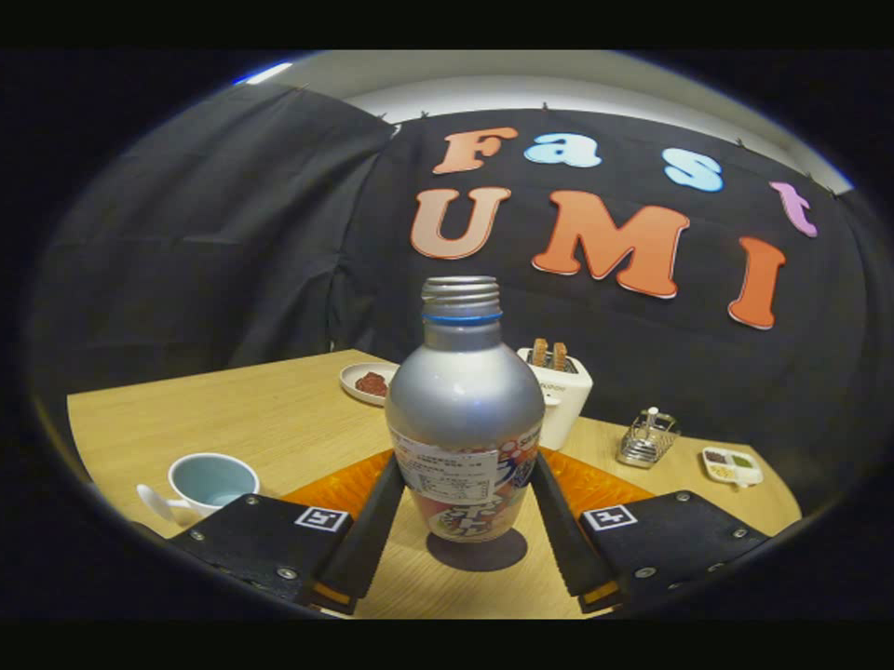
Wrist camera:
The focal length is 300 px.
| gripper opening for the silver bottle (centimeters) | 5.9 |
| farther one between the silver bottle and the white toaster | white toaster |
